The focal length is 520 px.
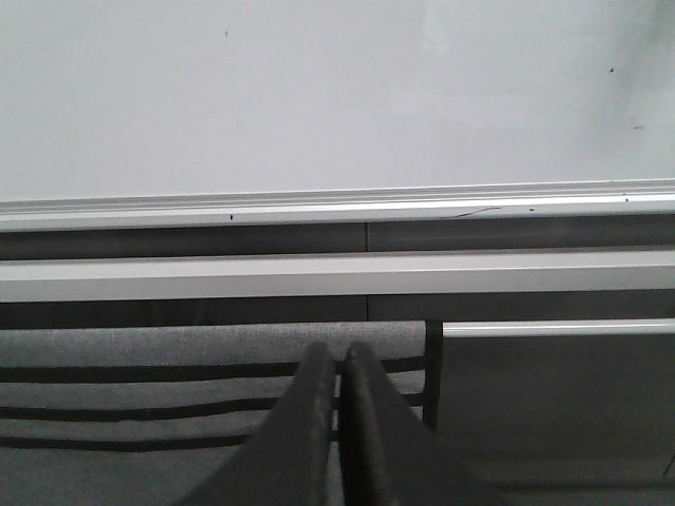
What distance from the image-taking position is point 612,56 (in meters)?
0.24

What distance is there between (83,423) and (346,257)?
0.24 metres

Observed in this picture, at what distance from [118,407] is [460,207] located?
0.926 feet

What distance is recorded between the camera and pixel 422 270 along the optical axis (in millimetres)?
309

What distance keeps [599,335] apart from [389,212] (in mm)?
176

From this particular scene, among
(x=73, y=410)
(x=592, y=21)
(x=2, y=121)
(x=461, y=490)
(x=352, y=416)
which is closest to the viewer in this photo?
(x=461, y=490)

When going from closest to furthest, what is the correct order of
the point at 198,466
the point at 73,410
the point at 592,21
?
the point at 592,21
the point at 73,410
the point at 198,466

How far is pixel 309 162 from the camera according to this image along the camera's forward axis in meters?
0.27

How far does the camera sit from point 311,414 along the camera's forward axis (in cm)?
8.2

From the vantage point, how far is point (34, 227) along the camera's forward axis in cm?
29.6

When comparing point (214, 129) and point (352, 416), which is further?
point (214, 129)

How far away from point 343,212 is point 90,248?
157 millimetres

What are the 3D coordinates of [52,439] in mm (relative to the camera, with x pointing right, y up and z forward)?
(-220, -159, 403)

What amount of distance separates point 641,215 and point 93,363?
0.36 m

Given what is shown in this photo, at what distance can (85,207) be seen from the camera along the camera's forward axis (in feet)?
0.96

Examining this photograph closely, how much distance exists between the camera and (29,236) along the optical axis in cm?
30.8

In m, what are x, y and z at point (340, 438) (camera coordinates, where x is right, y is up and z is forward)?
(0.000, -0.042, 0.106)

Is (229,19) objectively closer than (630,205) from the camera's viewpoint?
Yes

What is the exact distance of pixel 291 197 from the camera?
0.28 metres

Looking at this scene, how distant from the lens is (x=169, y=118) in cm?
26.1

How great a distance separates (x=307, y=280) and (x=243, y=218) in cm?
5.6

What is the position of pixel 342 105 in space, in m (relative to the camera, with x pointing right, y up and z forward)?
(0.002, 0.062, 0.255)

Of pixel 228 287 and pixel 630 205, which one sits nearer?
pixel 630 205
